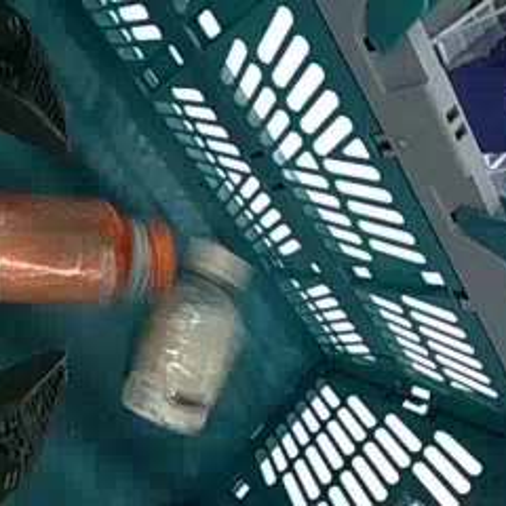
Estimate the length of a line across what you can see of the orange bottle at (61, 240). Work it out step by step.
True span: about 6.0 cm
Edges: (61, 199), (61, 302)
Apparent span = 302 - 199 = 103 px
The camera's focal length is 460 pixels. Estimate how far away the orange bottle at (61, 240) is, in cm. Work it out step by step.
Depth = focal length * true span / apparent span = 460 * 6.0 / 103 = 26.8 cm
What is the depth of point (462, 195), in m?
0.189
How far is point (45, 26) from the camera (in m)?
0.308
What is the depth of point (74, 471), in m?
0.340
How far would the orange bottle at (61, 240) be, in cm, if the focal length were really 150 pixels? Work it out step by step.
Depth = focal length * true span / apparent span = 150 * 6.0 / 103 = 8.7 cm
